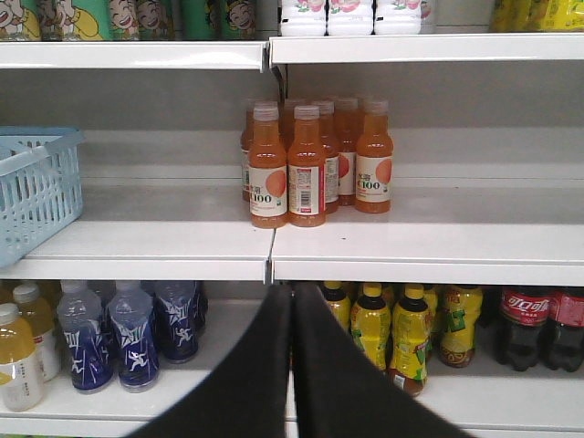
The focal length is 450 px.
The depth at the spot at pixel (474, 226) is 74.7 centimetres.
Of the spot at pixel (130, 233) and the spot at pixel (477, 99), the one in front from the camera's view is the spot at pixel (130, 233).
Straight-line distance, the spot at pixel (283, 81) to the spot at pixel (474, 226): 45.2 centimetres.
